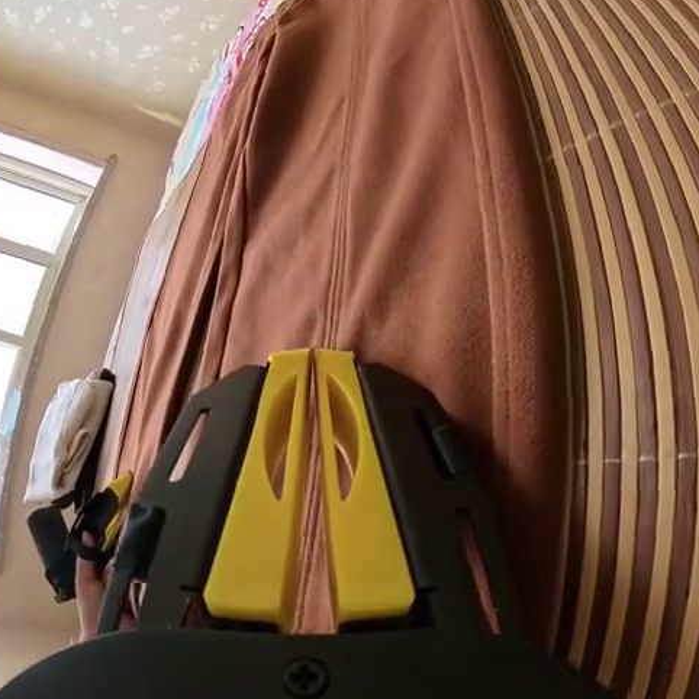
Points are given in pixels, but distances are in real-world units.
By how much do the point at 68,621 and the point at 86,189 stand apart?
2079 mm

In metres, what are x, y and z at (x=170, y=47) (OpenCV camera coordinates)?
(-0.692, -1.250, 1.278)

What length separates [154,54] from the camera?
4.302 ft

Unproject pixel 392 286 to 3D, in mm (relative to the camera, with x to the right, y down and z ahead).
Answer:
(17, -24, 154)

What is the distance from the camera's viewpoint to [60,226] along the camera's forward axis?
64.72 inches

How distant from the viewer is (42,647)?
1.026 m

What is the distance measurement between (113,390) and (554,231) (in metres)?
0.954

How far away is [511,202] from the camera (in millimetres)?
110

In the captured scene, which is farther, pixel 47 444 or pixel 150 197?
pixel 150 197

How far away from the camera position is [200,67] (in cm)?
138.8

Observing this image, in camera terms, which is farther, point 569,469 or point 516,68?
point 516,68

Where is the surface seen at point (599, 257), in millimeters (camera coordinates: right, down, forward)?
(64, -23, 91)

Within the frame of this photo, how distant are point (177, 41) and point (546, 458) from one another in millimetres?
1864

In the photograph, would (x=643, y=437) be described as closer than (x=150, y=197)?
Yes

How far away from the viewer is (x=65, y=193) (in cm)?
165.0

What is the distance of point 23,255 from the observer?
1.489 metres

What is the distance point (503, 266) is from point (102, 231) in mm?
1954

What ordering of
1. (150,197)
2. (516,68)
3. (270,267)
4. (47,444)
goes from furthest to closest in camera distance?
(150,197), (47,444), (270,267), (516,68)

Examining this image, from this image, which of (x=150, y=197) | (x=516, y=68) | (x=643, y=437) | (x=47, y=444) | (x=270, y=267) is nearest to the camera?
(x=643, y=437)

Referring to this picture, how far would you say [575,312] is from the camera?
9.4 centimetres

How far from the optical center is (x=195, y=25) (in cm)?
118.4

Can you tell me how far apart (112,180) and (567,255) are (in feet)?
6.901

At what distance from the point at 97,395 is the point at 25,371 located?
3.045 feet
